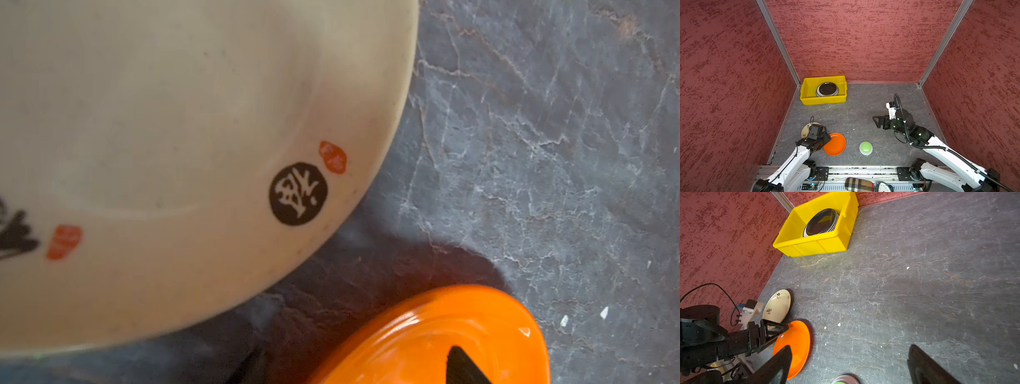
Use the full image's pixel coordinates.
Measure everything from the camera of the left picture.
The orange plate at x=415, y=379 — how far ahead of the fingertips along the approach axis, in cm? 1.1 cm forward.
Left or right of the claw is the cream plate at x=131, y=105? Confirmed: left.
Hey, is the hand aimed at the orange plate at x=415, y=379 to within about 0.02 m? no
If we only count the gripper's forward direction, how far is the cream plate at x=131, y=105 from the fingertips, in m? About 0.011 m, forward only.
